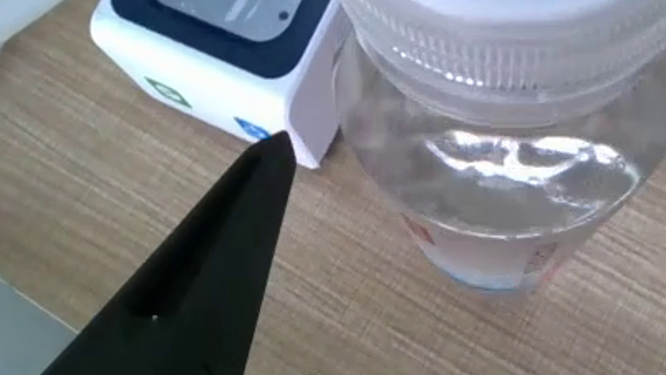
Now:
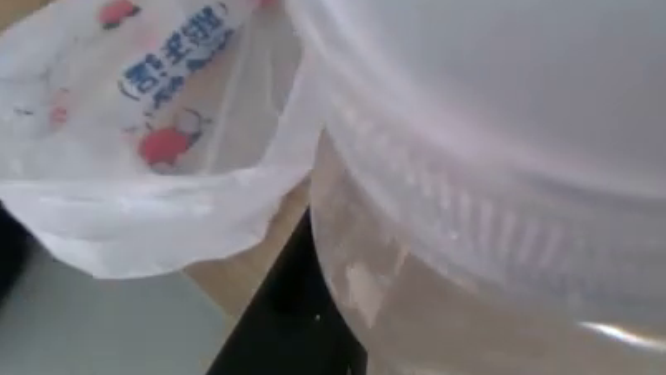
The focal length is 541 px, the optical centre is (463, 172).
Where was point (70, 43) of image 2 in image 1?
out of view
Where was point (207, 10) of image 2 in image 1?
out of view
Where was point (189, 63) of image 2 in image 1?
out of view
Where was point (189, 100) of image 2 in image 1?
out of view
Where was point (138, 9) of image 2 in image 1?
out of view
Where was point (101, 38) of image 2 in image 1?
out of view
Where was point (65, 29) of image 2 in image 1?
out of view
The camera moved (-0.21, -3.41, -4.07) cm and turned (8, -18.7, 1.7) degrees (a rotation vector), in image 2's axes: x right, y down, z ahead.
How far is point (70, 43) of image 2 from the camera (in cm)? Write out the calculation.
In image 1: out of view, so can't triangulate
Depth ≈ 35.4 cm
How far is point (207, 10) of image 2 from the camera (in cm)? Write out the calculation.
In image 1: out of view, so can't triangulate
Depth ≈ 41.6 cm
